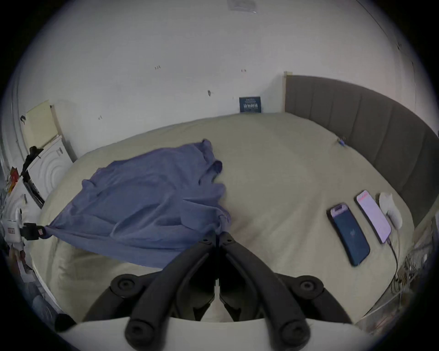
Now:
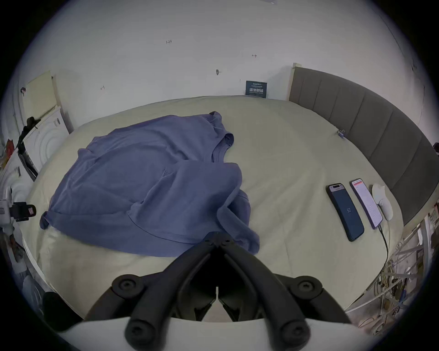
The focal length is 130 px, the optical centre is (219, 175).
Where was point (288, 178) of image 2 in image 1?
[283, 208]
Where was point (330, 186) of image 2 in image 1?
[331, 210]
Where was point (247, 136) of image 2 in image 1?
[240, 164]
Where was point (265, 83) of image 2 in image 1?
[259, 98]
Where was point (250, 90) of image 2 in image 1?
[245, 107]
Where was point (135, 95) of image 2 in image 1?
[133, 123]
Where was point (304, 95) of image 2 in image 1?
[299, 104]
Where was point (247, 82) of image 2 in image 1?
[241, 99]
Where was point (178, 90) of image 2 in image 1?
[173, 116]
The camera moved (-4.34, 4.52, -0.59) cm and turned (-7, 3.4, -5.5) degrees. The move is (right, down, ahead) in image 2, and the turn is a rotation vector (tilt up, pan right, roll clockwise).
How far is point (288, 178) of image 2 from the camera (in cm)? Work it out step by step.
Match in image 1: (283, 208)
Lens distortion: too large to triangulate
Estimated depth ≈ 26.8 cm
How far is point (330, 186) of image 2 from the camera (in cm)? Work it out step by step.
Match in image 1: (331, 210)
Lens distortion: too large to triangulate
Estimated depth ≈ 23.9 cm
